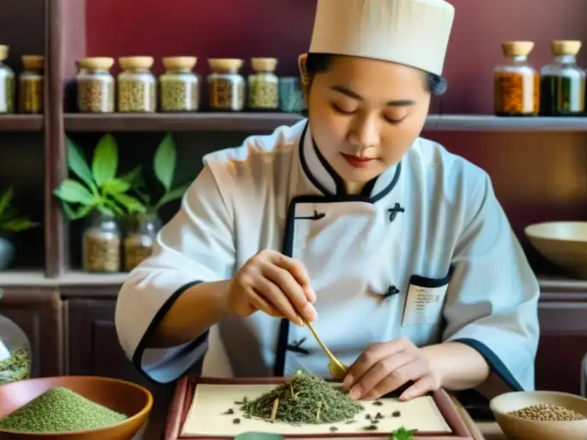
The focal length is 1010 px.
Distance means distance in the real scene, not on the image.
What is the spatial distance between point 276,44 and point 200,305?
1.64 meters

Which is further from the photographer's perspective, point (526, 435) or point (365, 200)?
point (365, 200)

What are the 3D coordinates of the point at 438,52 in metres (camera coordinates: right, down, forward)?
(0.27, -0.32, 1.93)

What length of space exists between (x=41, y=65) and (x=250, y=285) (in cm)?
166

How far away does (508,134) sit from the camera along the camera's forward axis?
343 centimetres

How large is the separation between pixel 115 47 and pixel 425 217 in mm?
1546

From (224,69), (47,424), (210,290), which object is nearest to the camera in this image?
(47,424)

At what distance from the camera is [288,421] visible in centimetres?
156

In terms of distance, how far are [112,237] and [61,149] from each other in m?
0.31

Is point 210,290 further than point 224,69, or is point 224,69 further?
point 224,69

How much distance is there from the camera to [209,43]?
11.0 ft

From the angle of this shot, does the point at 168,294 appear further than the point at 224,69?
No

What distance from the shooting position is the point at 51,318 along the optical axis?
9.79ft

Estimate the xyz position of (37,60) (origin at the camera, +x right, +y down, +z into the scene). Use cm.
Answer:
(-78, -48, 306)

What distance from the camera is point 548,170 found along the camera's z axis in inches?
135

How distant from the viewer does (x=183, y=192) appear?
323cm

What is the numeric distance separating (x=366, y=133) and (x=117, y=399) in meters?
0.63

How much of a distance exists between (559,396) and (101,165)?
6.14 feet

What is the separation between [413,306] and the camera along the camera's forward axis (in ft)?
7.07

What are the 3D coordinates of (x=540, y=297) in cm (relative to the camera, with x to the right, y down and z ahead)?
(73, 23, 300)

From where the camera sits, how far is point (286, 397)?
5.28 feet

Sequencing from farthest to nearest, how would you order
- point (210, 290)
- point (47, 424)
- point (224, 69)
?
point (224, 69)
point (210, 290)
point (47, 424)

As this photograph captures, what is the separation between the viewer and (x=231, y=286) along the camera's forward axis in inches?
68.3
